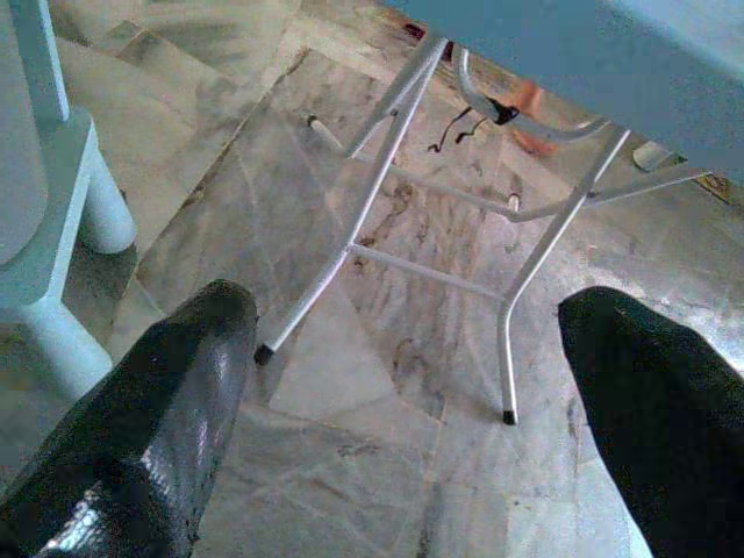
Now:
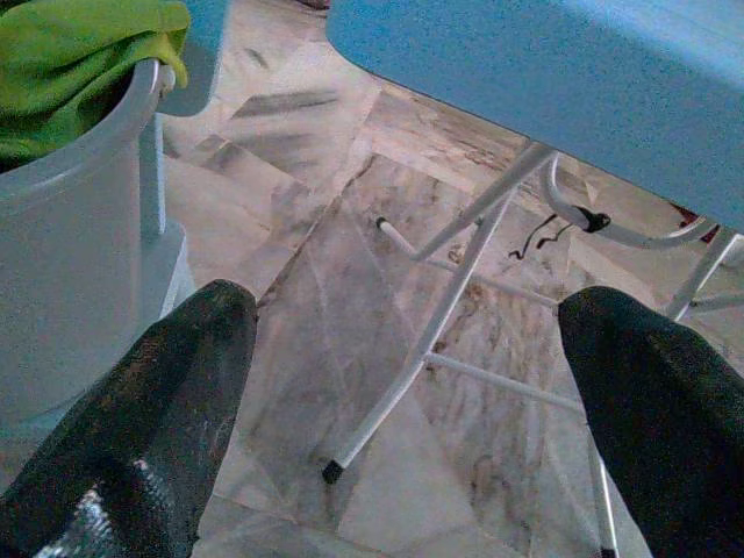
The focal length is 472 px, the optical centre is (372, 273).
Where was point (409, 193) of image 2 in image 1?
[343, 92]
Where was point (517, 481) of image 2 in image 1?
[435, 360]
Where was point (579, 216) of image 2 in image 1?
[490, 108]
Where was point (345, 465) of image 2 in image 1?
[275, 348]
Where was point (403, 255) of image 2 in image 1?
[335, 154]
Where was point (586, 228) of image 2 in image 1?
[496, 120]
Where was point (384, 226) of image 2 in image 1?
[315, 124]
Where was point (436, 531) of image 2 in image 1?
[360, 402]
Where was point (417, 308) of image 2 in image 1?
[348, 206]
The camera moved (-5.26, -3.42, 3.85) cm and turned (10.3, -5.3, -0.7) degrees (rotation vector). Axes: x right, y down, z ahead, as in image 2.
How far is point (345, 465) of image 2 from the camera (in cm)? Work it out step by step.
In image 1: (275, 348)
Lens distortion: small
Without the rotation = (275, 348) rotated by (-10.3, 5.3, 0.7) degrees = (315, 436)
Shift in x = 315 − 345 = -30 px
Pixels from centre = 315 − 372 = -57 px
Depth = (focal length × move right − pixels from centre × move ahead) ÷ shift = (472 × (-5.26) − (-57) × 3.85) ÷ (-30) = (-2482.72 − (-219.45)) ÷ (-30) = -2263.27 ÷ (-30) = 75.4 cm
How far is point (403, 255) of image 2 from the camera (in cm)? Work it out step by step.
In image 1: (335, 154)
Lens distortion: small
Without the rotation = (335, 154) rotated by (-10.3, 5.3, 0.7) degrees = (380, 241)
Shift in x = 380 − 403 = -23 px
Pixels from centre = 380 − 372 = 8 px
Depth = (focal length × move right − pixels from centre × move ahead) ÷ shift = (472 × (-5.26) − 8 × 3.85) ÷ (-23) = (-2482.72 − 30.8) ÷ (-23) = -2513.52 ÷ (-23) = 109.3 cm
